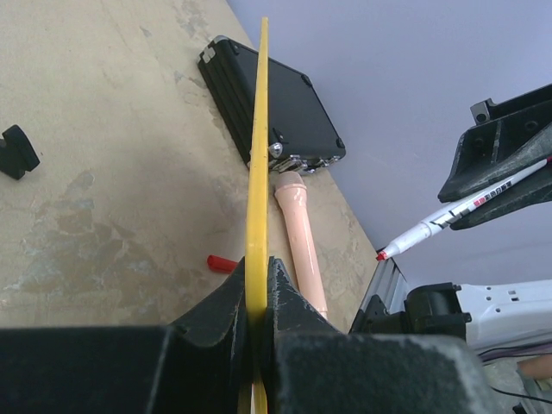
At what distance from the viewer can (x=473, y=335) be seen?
0.435 metres

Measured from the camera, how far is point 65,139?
0.960 ft

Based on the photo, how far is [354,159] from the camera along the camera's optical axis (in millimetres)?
760

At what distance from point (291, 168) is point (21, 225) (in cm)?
38.1

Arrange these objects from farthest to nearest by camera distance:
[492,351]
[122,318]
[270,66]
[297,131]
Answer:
1. [492,351]
2. [270,66]
3. [297,131]
4. [122,318]

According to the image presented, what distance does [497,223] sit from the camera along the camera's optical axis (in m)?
0.681

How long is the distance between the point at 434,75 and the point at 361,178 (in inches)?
9.90

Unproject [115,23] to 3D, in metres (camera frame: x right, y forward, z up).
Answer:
(-0.208, 0.416, 0.233)

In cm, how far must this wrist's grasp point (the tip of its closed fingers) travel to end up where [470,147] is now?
16.9

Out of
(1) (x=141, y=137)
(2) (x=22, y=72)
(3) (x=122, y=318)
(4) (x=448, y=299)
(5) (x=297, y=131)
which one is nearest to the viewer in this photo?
(3) (x=122, y=318)

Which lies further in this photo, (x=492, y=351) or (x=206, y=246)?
(x=492, y=351)

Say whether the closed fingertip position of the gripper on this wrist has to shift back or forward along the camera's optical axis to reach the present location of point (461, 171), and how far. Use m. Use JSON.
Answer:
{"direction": "forward", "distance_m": 0.057}

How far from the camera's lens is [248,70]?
0.508 metres

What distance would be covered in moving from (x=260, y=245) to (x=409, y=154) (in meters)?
0.686

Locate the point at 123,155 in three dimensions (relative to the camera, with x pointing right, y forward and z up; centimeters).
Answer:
(-15.8, 33.4, 5.4)

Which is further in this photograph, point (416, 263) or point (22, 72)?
point (416, 263)

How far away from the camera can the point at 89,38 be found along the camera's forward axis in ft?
1.213

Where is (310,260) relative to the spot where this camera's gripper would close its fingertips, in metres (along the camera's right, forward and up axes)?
(0.048, 0.312, -0.045)

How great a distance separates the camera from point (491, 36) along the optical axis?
0.596 meters

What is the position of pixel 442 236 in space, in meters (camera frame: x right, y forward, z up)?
(0.354, 0.737, -0.060)

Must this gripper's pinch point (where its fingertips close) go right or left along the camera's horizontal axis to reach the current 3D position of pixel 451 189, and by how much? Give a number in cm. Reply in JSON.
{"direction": "right", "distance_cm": 10.2}

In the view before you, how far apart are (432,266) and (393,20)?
527 millimetres

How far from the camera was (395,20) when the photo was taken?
0.653 meters

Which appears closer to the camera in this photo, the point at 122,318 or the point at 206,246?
the point at 122,318

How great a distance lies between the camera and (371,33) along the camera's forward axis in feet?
2.221

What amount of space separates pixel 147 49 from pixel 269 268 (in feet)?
1.417

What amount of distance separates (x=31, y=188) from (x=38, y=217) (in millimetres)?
25
